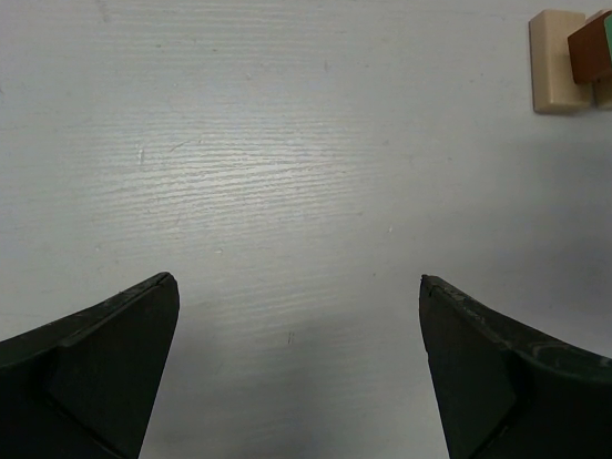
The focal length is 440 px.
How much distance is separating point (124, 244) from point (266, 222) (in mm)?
72

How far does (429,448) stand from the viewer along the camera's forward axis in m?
0.243

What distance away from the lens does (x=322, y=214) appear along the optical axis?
24.0cm

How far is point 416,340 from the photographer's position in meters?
0.246

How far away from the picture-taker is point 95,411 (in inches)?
3.72

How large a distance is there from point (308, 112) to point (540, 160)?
0.150 meters

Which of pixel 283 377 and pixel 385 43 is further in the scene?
pixel 385 43

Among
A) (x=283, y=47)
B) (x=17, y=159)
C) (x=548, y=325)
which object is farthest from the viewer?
(x=548, y=325)

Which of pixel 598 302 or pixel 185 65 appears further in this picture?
pixel 598 302

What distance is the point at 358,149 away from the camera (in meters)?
0.247

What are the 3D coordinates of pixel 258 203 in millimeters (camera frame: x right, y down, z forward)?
(-25, -14, 234)

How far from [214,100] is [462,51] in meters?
0.153

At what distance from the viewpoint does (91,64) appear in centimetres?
22.2

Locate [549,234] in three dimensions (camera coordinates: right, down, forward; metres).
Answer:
(0.152, 0.003, 0.268)

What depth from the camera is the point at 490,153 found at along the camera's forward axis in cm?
26.3

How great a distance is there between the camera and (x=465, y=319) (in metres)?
0.102

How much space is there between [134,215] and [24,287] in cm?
6.1
